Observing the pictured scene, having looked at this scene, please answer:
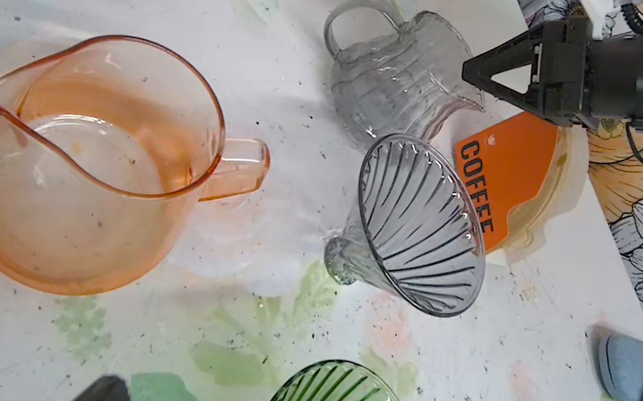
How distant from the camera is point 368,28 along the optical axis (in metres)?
0.51

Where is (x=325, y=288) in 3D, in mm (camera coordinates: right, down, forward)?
(5, 53, 371)

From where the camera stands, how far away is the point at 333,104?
440mm

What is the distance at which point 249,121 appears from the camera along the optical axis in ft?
1.25

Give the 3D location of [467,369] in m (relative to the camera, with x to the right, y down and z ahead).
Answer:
(0.118, 0.122, 0.427)

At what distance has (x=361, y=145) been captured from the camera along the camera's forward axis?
1.450ft

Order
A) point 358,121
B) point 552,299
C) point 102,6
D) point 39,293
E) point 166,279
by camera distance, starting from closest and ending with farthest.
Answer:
point 39,293, point 166,279, point 102,6, point 358,121, point 552,299

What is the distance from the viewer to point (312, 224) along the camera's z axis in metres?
0.38

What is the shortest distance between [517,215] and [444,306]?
17.5 cm

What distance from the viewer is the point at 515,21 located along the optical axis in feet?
2.46

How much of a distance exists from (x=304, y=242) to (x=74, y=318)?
0.472 ft

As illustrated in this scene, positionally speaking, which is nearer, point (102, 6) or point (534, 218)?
point (102, 6)

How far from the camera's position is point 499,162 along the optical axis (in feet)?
1.55

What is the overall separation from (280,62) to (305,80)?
0.083 feet

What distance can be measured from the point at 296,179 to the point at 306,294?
3.02 inches

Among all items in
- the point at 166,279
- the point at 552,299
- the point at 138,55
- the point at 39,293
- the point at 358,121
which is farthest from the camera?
the point at 552,299

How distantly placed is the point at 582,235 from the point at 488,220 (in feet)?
0.76

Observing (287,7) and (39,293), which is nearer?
(39,293)

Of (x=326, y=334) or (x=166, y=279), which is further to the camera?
(x=326, y=334)

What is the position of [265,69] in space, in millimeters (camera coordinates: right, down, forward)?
(-42, -97, 406)

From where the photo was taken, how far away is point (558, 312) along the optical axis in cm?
53.5

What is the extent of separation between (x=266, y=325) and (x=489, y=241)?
0.23 meters

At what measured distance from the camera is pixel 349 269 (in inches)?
14.41
